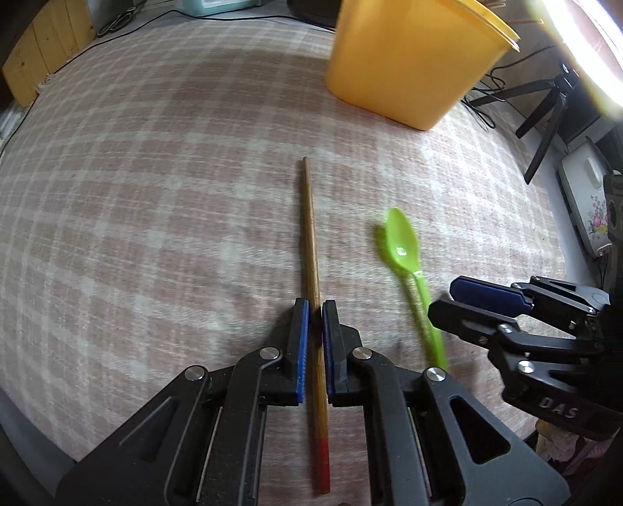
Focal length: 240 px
(1) Is the separation between the chopstick at (312, 249) and the camera under 80 mm? (yes/no)
Solution: no
(2) Is the separation between the checked cloth at (156, 195) and the camera under 73 mm? (yes/no)
Solution: no
(3) Is the separation between the yellow tub at (409, 62) and the camera under 60 mm? (yes/no)
Solution: no
(4) Is the separation between the spot at pixel (208, 147) and the camera under 100 mm? (yes/no)
Solution: no
(5) Is the separation between the spot at pixel (284, 65) and the camera under 100 mm? (yes/no)
Solution: no
(6) Is the separation between the spot at pixel (227, 260) and the camera under 200 mm? (yes/no)
Solution: yes
